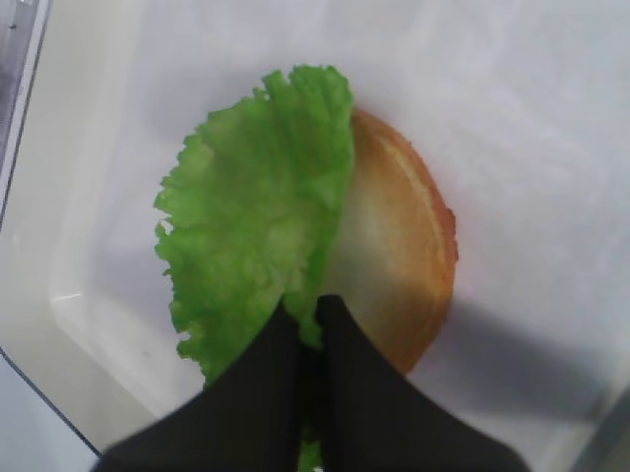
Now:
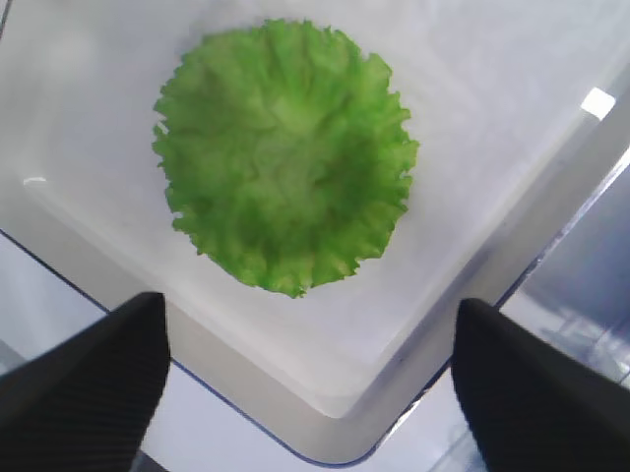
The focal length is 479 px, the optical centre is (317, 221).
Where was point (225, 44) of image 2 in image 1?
[232, 118]
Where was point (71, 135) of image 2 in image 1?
[91, 242]
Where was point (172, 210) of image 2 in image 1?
[178, 330]
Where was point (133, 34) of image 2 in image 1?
[147, 125]
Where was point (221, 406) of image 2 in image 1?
out of view
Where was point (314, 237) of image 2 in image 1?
hidden
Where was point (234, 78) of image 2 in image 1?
[242, 157]
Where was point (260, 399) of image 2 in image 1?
out of view
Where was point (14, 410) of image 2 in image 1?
on the gripper
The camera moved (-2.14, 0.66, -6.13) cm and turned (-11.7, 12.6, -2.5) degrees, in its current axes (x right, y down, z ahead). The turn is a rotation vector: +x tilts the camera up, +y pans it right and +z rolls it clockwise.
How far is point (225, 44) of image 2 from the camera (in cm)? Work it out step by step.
Same point in image 1: (232, 118)
Lens distortion: small
Corrected for the turn = (232, 118) rotated by (11.7, -12.6, 2.5) degrees = (114, -9)
Disparity in x = 114 - 225 = -111 px
Pixels from centre = 114 - 317 = -203 px
Depth = (focal length * move right - pixels from centre * move ahead) / disparity = (479 * (-2.14) - (-203) * (-6.13)) / (-111) = (-1025.06 - 1244.39) / (-111) = -2269.45 / (-111) = 20.4 cm
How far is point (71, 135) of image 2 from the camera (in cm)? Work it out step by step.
Same point in image 1: (91, 242)
Lens distortion: small
Corrected for the turn = (91, 242) rotated by (11.7, -12.6, 2.5) degrees = (-59, 125)
Disparity in x = -59 - 71 = -130 px
Pixels from centre = -59 - 317 = -376 px
Depth = (focal length * move right - pixels from centre * move ahead) / disparity = (479 * (-2.14) - (-376) * (-6.13)) / (-130) = (-1025.06 - 2304.88) / (-130) = -3329.94 / (-130) = 25.6 cm
